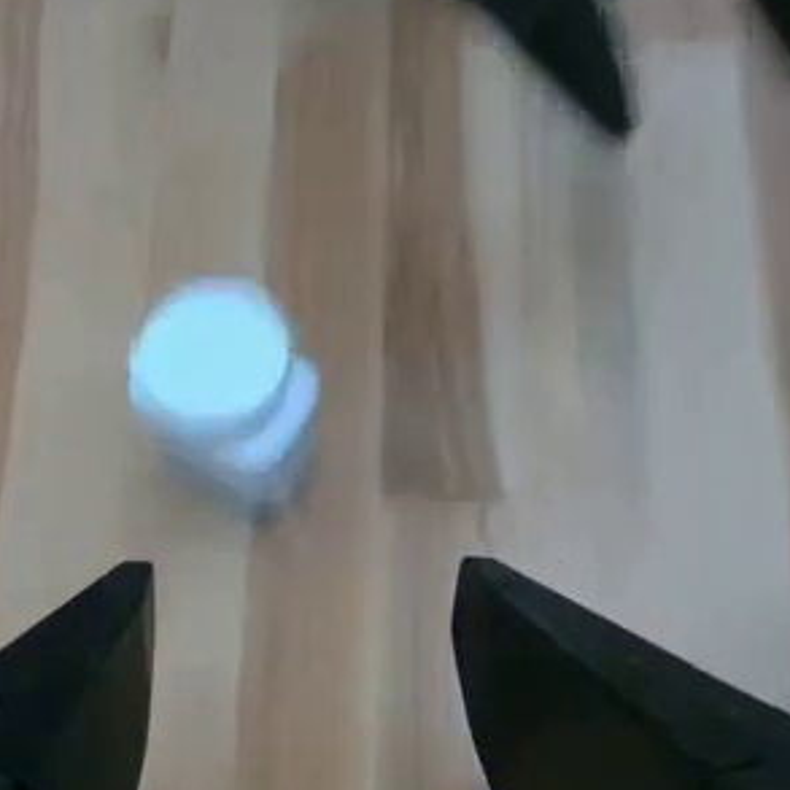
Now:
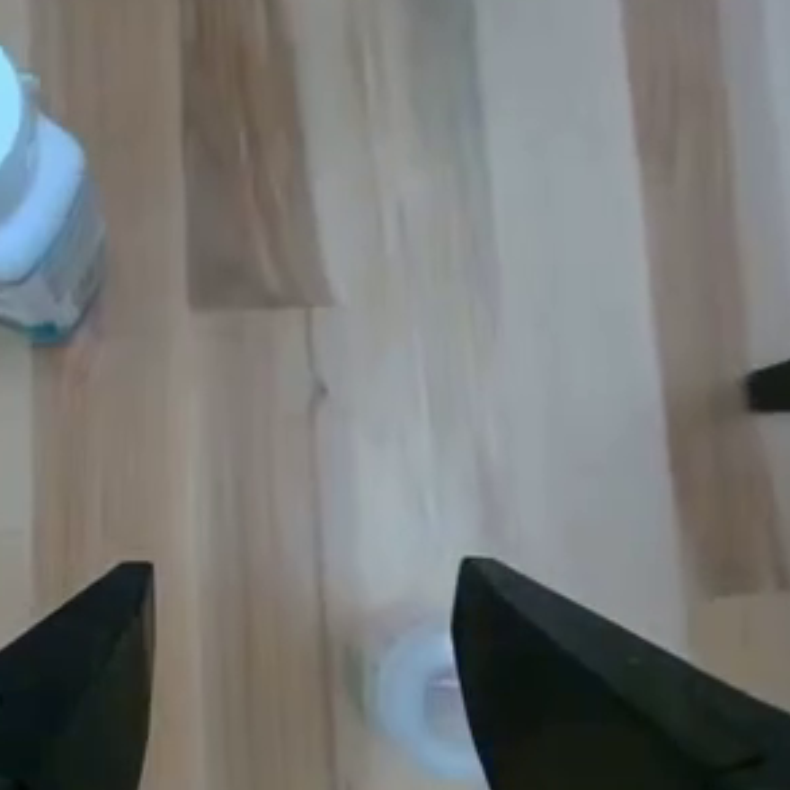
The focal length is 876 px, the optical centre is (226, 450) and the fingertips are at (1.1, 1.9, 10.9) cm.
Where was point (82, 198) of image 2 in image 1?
[313, 415]
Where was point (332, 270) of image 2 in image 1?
[504, 473]
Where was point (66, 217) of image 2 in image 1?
[302, 429]
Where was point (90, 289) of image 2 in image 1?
[302, 475]
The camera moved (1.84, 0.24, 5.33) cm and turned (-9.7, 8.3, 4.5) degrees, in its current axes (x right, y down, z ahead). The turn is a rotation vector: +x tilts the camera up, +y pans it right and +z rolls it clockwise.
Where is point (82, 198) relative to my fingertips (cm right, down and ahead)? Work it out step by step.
Match in image 1: (313, 415)
Lens distortion: small
Without the rotation = (313, 415) rotated by (9.7, -8.3, -4.5) degrees = (177, 262)
Parallax in x = 177 - 82 = 95 px
Pixels from centre = 177 - 226 = -49 px
Depth = (focal length × move right - pixels from centre × move ahead) / parallax = (876 × 1.84 - (-49) × 5.33) / 95 = (1611.84 - (-261.17)) / 95 = 1873.01 / 95 = 19.7 cm
Right of the camera = (x - centre x) × depth / focal length = (82 - 226) × 19.7 / 876 = -3.2 cm
Down from the camera = (y - centre y) × depth / focal length = (198 - 450) × 19.7 / 876 = -5.7 cm
Offset = (right, down, depth) - fingertips = (-3.2, -5.7, 19.7) - (1.1, 1.9, 10.9) = (-4.3, -7.6, 8.8) cm
Would closing now pinch that exact spot? no
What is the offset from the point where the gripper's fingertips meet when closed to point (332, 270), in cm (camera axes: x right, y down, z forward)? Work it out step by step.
Match in image 1: (504, 473)
Lens distortion: small
Without the rotation = (504, 473) rotated by (9.7, -8.3, -4.5) degrees = (367, 309)
Parallax in y = 309 - 270 = 39 px
Pixels from centre = 309 - 450 = -141 px
Depth = (focal length × move down - pixels from centre × move ahead) / parallax = (876 × 0.24 - (-141) × 5.33) / 39 = (210.24 - (-751.53)) / 39 = 961.77 / 39 = 24.7 cm
Right of the camera = (x - centre x) × depth / focal length = (332 - 226) × 24.7 / 876 = 3.0 cm
Down from the camera = (y - centre y) × depth / focal length = (270 - 450) × 24.7 / 876 = -5.1 cm
Offset = (right, down, depth) - fingertips = (3.0, -5.1, 24.7) - (1.1, 1.9, 10.9) = (1.9, -7.0, 13.8) cm
Would closing now pinch that exact spot? no
